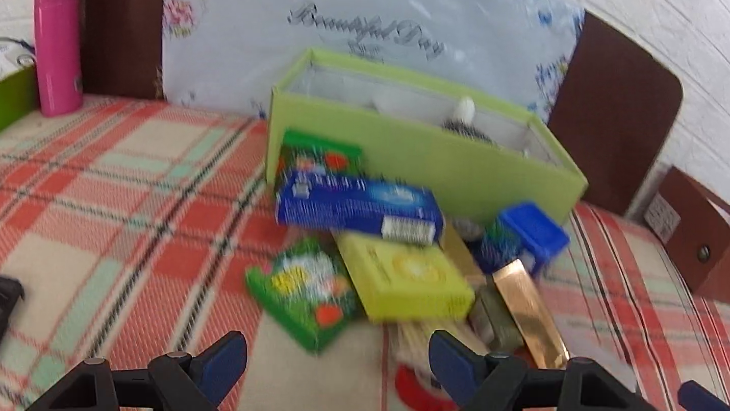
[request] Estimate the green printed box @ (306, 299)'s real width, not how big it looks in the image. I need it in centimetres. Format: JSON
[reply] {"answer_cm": 5.5}
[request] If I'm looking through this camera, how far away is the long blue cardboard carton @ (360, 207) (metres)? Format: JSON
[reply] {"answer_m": 0.243}
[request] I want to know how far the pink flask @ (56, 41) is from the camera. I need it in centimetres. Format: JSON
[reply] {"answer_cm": 31.8}
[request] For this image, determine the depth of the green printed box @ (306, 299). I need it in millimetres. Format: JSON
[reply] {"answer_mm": 224}
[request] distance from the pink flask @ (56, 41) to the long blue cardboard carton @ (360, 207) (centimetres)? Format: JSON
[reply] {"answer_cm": 42.9}
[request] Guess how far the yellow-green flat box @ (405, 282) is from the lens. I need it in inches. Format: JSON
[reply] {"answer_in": 8.4}
